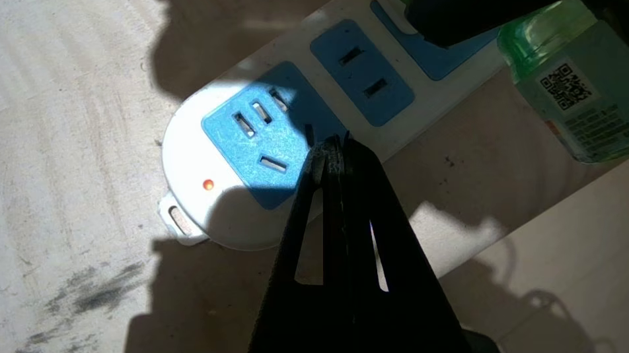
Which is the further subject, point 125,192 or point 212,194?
point 125,192

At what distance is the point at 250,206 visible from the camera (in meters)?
0.13

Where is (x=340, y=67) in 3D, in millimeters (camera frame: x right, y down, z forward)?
(8, -35, 138)

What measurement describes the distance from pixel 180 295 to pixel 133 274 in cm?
1.8

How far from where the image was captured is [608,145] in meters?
0.09

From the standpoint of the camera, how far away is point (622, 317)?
906mm

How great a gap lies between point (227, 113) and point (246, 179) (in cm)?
2.1

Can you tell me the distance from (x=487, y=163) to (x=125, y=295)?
5.76 inches

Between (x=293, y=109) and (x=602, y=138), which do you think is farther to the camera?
(x=293, y=109)

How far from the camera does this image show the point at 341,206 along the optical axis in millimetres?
100

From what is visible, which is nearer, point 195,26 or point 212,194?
point 212,194

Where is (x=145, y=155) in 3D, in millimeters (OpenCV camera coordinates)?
(-61, -8, 155)

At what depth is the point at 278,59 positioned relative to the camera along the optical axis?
0.14m

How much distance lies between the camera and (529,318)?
88.9 centimetres

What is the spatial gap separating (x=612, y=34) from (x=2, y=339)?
187mm

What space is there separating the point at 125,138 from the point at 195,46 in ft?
0.14

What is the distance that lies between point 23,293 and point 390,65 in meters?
0.14

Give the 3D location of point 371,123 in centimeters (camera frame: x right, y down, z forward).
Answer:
(1.8, -1.7, 13.8)

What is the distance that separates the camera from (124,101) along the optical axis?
155 millimetres

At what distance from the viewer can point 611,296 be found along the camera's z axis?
0.90 metres

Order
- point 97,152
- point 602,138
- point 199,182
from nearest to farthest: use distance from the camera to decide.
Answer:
1. point 602,138
2. point 199,182
3. point 97,152

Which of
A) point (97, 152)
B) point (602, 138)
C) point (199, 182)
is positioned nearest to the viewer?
point (602, 138)

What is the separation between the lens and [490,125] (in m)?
0.18
